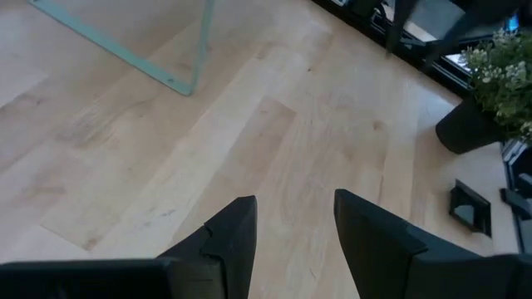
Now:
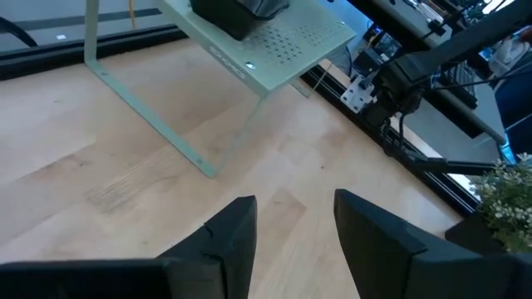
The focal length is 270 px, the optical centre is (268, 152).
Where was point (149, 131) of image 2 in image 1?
[107, 58]
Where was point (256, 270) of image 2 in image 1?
[251, 178]
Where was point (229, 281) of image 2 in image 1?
on the gripper
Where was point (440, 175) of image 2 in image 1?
[438, 59]
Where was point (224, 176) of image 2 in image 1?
[202, 93]
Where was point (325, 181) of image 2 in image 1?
[314, 84]
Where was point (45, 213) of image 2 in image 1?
[14, 156]
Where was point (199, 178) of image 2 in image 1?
[174, 98]
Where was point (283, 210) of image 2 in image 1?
[271, 118]
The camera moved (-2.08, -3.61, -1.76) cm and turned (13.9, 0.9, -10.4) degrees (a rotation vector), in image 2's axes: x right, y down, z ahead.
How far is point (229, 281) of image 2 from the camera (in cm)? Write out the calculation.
Match in image 1: it moves with the camera, so can't triangulate
Depth ≈ 6.5 cm
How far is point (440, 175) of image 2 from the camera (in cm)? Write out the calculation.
Match in image 1: (438, 59)
Lens distortion: small
Corrected for the turn = (438, 59) rotated by (-13.9, -0.9, 10.4) degrees = (433, 158)
Parallax in y = 158 - 175 = -17 px
Pixels from centre = 158 - 152 = 6 px
Depth = (focal length · move down - pixels from centre · move ahead) / parallax = (270 · (-3.61) - 6 · (-1.76)) / (-17) = (-974.7 - (-10.56)) / (-17) = -964.14 / (-17) = 56.7 cm
